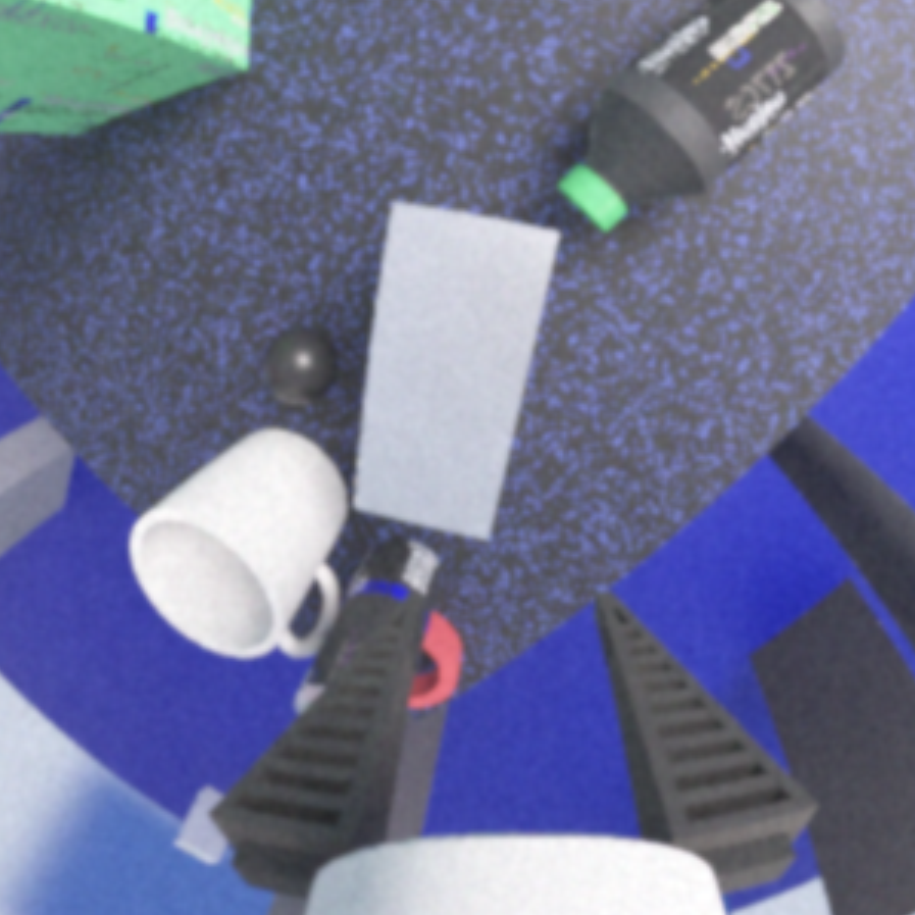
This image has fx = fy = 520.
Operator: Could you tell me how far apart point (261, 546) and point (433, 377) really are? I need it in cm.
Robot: 11.6
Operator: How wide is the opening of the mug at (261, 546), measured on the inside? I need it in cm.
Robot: 8.5
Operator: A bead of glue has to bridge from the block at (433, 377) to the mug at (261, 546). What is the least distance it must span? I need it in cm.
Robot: 4.7
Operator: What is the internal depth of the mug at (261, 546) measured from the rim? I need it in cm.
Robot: 10.1
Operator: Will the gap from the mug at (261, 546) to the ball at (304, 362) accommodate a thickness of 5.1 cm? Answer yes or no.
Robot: no
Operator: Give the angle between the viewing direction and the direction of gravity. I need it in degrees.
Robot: 27
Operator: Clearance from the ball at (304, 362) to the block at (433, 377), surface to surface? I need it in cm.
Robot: 3.5
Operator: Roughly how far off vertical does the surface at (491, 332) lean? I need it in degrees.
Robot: 90
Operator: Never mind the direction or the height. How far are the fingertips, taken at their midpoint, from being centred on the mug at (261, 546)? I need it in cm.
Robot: 17.3
